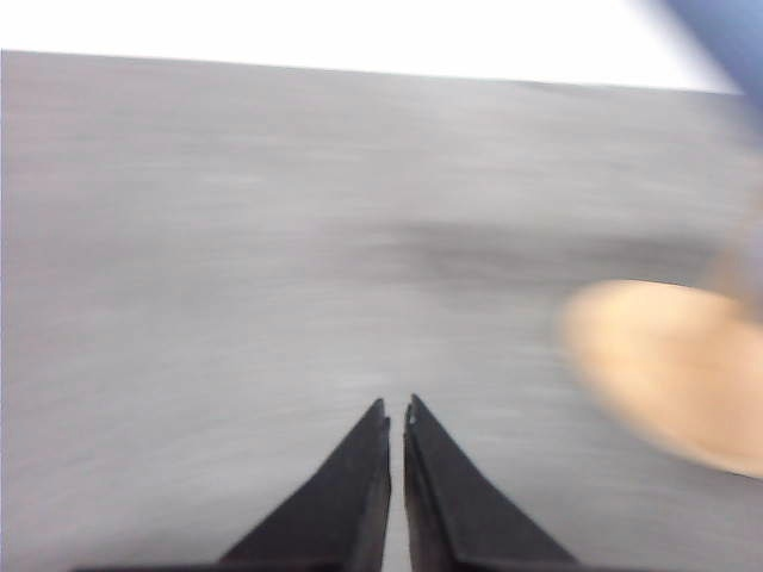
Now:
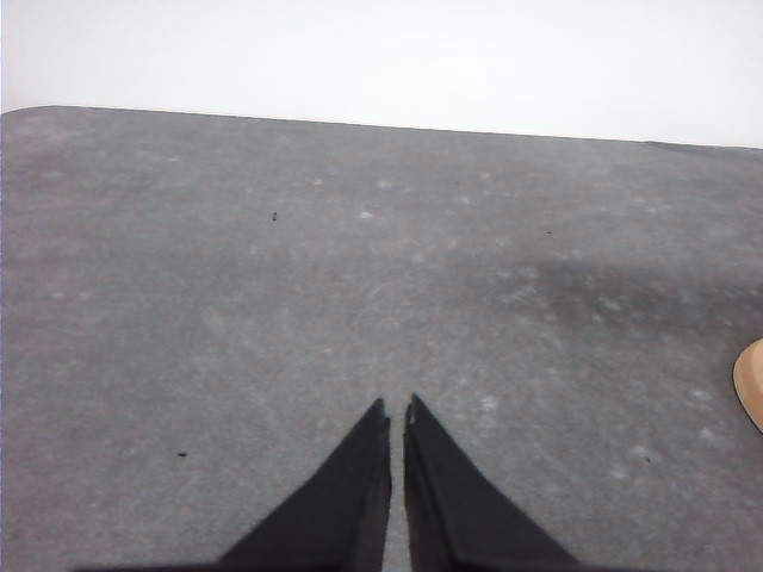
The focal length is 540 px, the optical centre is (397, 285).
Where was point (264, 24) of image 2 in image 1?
out of view
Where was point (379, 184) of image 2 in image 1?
[256, 140]
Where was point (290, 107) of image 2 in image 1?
[151, 47]
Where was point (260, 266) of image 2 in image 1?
[132, 248]
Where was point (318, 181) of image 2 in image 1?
[190, 140]
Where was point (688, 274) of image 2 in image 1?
[546, 228]
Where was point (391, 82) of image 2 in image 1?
[262, 20]
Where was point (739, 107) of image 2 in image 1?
[603, 47]
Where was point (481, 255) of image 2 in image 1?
[360, 220]
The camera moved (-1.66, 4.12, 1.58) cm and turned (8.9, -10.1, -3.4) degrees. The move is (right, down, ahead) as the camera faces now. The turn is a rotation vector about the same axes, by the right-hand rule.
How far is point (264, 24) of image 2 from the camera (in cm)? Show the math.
In image 1: out of view, so can't triangulate
Estimated depth ≈ 63.6 cm
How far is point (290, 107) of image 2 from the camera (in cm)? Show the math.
In image 1: (151, 47)
Lens distortion: small
With the camera's turn undone = (151, 47) rotated by (-8.9, 10.1, 3.4) degrees = (278, 142)
Disparity in y = 142 − 107 = 35 px
Pixels from centre = 142 − 285 = -143 px
Depth = (focal length × move down − pixels from centre × move ahead) ÷ disparity = (540 × 4.12 − (-143) × 1.58) ÷ 35 = (2224.8 − (-225.94)) ÷ 35 = 2450.74 ÷ 35 = 70.0 cm
